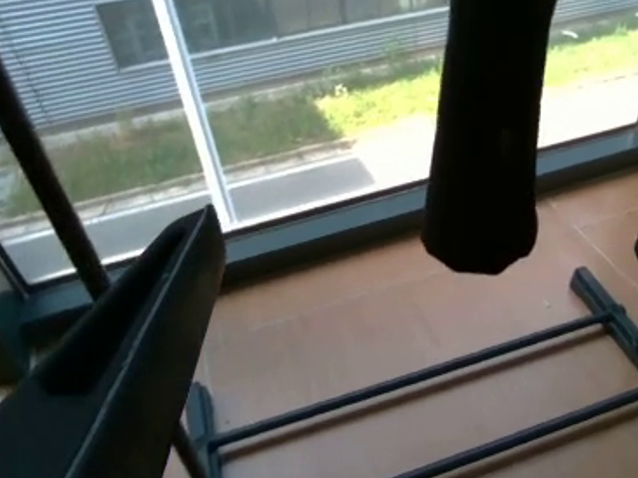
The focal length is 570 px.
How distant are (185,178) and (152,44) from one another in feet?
0.85

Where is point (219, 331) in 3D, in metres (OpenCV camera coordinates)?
(-0.184, 0.176, 1.103)

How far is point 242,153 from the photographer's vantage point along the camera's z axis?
3.708 ft

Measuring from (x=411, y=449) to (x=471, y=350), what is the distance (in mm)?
216

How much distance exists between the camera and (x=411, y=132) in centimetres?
117.1

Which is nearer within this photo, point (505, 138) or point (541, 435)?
point (505, 138)

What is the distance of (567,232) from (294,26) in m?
0.69

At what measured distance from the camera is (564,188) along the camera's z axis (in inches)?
49.52

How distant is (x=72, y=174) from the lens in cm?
108.6

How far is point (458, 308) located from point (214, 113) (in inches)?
22.82

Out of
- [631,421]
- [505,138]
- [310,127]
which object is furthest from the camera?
[310,127]

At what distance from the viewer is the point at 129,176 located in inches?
43.63

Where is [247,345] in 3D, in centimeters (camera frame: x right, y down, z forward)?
(-12.7, 19.6, 106.0)

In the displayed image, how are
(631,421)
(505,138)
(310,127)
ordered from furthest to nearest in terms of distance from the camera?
(310,127) > (631,421) > (505,138)

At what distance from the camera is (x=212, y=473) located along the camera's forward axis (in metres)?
0.86

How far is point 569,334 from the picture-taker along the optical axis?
3.139 feet

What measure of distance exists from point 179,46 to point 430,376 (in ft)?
2.29

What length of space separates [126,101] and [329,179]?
1.347ft

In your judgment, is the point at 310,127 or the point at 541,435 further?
the point at 310,127

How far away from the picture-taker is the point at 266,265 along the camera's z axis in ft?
3.82

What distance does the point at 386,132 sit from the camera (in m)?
1.16

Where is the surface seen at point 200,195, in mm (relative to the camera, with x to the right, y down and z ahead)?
(-231, -86, 1170)

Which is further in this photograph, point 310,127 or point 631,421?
point 310,127
